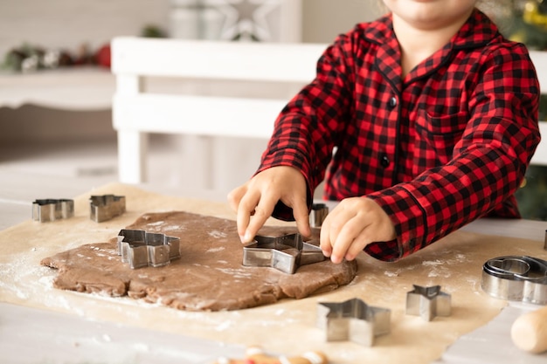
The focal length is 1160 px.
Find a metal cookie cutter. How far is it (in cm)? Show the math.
Location: (281, 252)
Edges: (243, 252), (322, 253)
Span in the image = √((322 - 243)² + (253 - 252)²) = 79 px
True span ≈ 7.4 cm
Distance from the camera = focal length × true span / span in the image = 1160 × 7.4 / 79 = 108.7 cm
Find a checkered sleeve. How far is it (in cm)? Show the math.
Location: (472, 158)
Edges: (395, 259), (533, 67)
Span in the image = √((533 - 395)² + (259 - 67)²) = 236 px
True span ≈ 24.0 cm
Distance from the camera = focal length × true span / span in the image = 1160 × 24.0 / 236 = 118.0 cm
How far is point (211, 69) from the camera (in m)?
1.734
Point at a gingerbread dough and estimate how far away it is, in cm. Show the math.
Location: (193, 269)
Edges: (44, 261), (353, 277)
Span in the image = √((353 - 44)² + (277 - 261)²) = 309 px
True span ≈ 28.2 cm
Distance from the camera = focal length × true span / span in the image = 1160 × 28.2 / 309 = 105.9 cm
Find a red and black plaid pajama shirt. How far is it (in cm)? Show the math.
Location: (416, 131)
Edges: (269, 144), (536, 118)
Span in the image = √((536 - 269)² + (144 - 118)²) = 268 px
True span ≈ 30.6 cm
Distance from the camera = focal length × true span / span in the image = 1160 × 30.6 / 268 = 132.4 cm
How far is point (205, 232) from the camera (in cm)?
118.1
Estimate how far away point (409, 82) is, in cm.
135.0
